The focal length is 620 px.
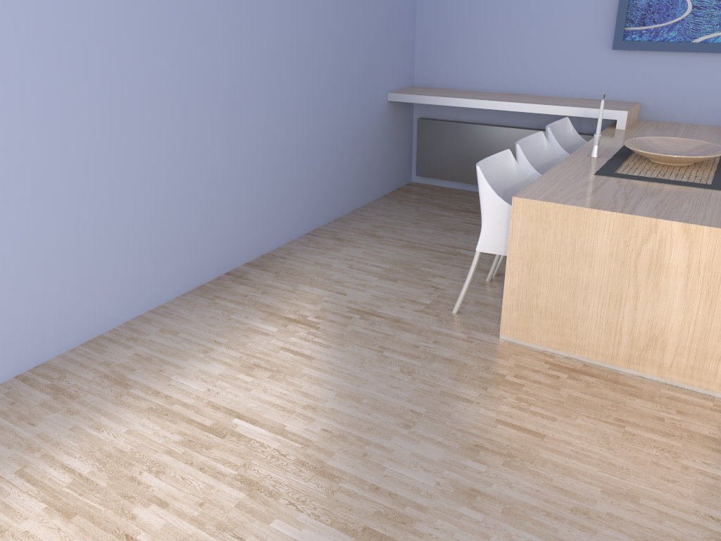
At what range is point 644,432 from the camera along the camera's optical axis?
239 centimetres

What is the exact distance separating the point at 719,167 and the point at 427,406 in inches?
80.0

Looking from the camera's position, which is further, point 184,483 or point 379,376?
point 379,376

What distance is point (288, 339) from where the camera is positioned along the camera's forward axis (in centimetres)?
306

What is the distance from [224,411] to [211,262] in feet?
4.44

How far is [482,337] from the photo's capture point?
307cm

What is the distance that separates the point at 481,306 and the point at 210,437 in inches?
64.9

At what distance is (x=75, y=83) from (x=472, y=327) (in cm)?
216

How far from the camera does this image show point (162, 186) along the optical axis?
10.7 feet

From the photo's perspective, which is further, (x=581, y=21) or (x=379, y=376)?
(x=581, y=21)

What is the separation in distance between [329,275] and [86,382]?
60.0 inches

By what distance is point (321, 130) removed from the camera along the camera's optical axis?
435 centimetres

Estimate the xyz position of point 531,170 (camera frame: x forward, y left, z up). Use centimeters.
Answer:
(344, -94, 55)

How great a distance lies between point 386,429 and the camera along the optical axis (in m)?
2.41

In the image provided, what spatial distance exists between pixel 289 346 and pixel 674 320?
170 cm

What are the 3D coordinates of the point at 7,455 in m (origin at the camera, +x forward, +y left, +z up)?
(2.29, 1.29, -0.68)

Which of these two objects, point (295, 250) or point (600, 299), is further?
point (295, 250)

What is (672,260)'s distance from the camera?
8.22 ft

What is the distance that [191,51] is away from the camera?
323 centimetres

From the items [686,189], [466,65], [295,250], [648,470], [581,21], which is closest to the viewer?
[648,470]

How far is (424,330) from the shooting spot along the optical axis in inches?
124

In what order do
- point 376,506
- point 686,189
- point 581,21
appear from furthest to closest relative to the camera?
point 581,21 → point 686,189 → point 376,506

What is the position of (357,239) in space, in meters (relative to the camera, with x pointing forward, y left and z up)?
(4.34, 0.02, 0.22)
